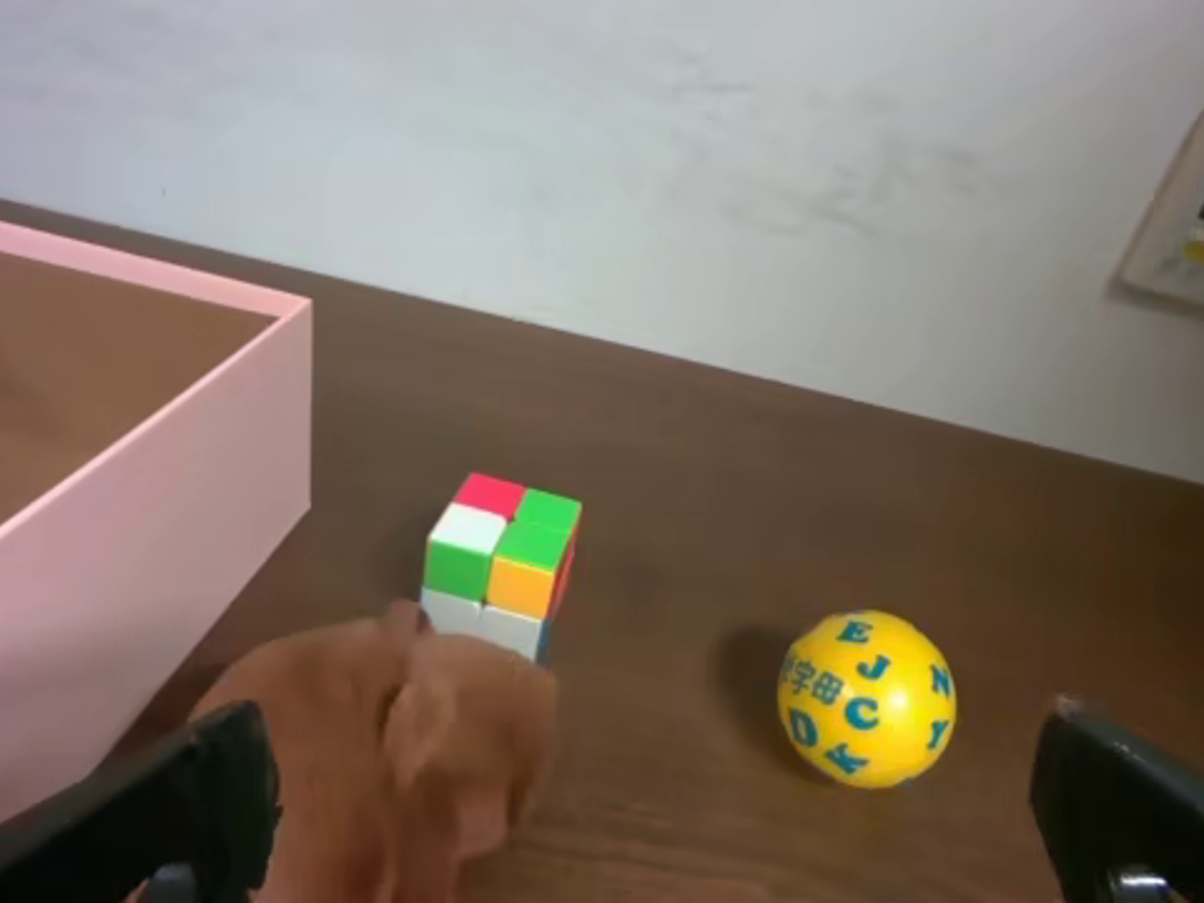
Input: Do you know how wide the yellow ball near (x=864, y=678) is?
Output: Roughly 62 mm.
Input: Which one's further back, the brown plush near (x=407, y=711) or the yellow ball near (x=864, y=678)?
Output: The yellow ball is deeper.
